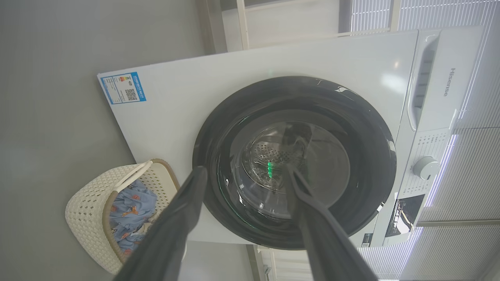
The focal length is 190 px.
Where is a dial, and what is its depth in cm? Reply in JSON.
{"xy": [425, 168], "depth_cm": 41.2}
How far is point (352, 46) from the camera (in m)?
0.335
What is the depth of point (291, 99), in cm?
37.4
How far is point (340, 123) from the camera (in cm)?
38.6
